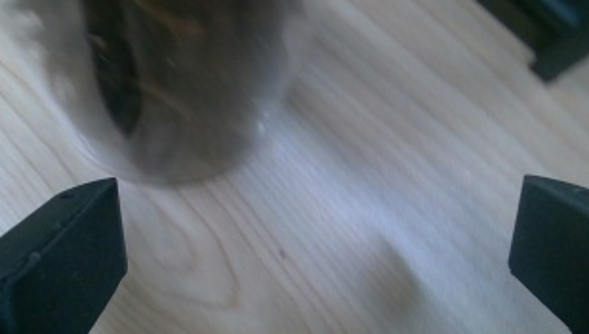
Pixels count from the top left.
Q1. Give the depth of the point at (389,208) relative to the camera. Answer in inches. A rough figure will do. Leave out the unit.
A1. 5

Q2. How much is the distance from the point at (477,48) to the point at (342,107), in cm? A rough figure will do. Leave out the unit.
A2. 6

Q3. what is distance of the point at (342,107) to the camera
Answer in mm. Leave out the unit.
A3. 128

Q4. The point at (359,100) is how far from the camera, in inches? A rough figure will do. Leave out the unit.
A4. 5

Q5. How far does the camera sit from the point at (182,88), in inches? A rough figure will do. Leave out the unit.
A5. 3

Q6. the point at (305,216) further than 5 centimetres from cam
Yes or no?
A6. Yes.

